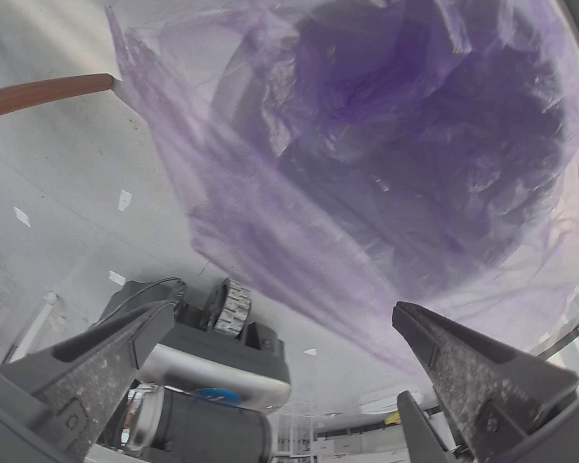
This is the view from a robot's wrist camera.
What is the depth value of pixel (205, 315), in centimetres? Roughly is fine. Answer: Somewhere near 48 cm.
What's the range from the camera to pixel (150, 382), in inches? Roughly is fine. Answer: It's roughly 14 in from the lens.
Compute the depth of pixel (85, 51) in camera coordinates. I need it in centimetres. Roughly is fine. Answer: Maybe 22 cm.
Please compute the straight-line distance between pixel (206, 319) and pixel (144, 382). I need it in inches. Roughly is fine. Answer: That's roughly 7 in.
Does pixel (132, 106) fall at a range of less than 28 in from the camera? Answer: yes
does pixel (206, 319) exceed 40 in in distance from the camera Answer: no
